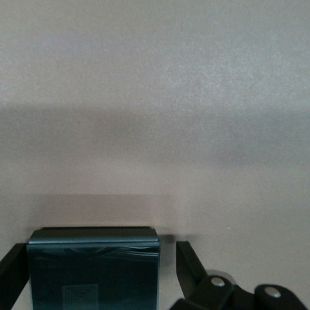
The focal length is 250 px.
The distance between the lens and the phone at (94, 272) is 12.9 cm.
The left-right offset of the phone at (94, 272) with respect to the end effector is 0.3 cm to the left.
